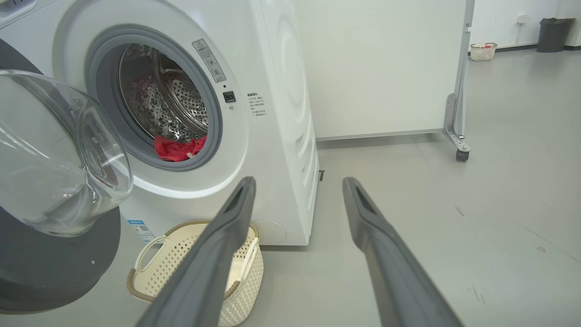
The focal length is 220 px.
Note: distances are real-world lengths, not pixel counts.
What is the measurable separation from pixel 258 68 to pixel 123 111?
15.64 inches

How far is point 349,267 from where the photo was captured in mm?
576

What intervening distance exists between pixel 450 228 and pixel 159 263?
78.9 centimetres

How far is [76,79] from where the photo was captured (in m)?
0.479

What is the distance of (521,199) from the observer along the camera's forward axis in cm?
63.3

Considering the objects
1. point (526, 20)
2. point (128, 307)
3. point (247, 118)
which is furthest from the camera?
point (526, 20)

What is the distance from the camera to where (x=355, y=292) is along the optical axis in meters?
0.518

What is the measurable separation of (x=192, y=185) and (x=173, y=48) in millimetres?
316

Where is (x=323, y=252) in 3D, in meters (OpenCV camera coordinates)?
(0.093, 0.206, 0.629)

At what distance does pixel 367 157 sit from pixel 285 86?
2.064ft

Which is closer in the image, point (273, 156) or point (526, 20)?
point (273, 156)

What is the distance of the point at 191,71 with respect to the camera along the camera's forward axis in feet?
1.386

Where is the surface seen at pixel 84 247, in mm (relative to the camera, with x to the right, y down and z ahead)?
(-330, 109, 344)

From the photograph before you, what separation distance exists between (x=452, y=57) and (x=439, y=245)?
0.678 meters

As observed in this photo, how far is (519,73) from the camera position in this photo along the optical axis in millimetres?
1591

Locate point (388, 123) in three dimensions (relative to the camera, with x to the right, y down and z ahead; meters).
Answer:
(0.426, -0.243, 0.964)

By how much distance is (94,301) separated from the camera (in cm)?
62.2

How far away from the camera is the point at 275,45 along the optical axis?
0.435 metres

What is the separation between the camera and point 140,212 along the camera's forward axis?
66.0cm

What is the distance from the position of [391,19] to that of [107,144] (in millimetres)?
905

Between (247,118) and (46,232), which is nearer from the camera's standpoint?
(46,232)

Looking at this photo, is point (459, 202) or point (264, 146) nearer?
point (264, 146)

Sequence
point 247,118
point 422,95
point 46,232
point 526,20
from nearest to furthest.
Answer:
point 46,232
point 247,118
point 422,95
point 526,20
